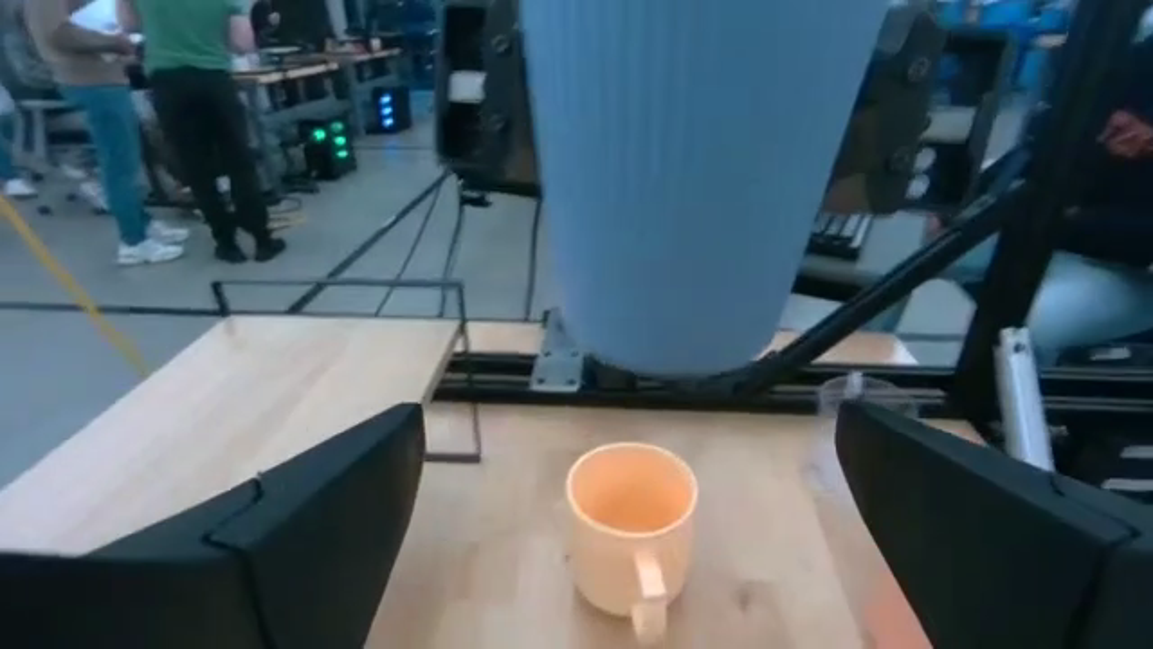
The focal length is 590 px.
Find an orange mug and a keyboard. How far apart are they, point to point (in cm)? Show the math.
Orange mug: at (631, 485), depth ≈ 42.0 cm
Keyboard: at (847, 244), depth ≈ 76.4 cm
Gap in the image plane ≈ 38.6 cm
Depth gap = 76.4 - 42.0 = 34.4 cm
Distance = √(gap in the image plane² + depth gap²) = √(38.6² + 34.4²) = 51.7 cm
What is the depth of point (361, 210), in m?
3.965
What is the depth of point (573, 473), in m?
0.390
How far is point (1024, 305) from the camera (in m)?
0.517
